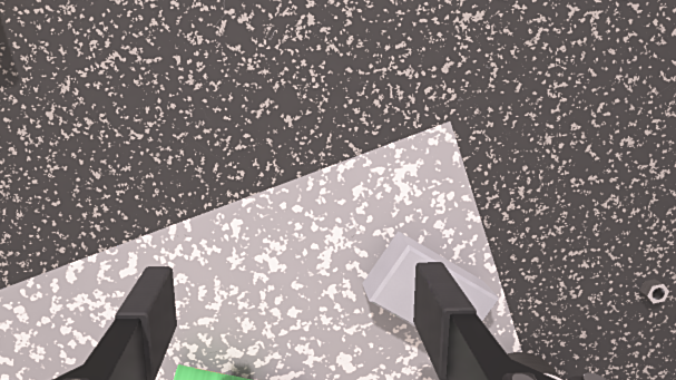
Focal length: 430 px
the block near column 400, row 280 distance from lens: 0.194 m
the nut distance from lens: 0.217 m
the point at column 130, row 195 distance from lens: 0.203 m
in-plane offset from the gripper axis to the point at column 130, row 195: 0.077 m left, then 0.014 m up
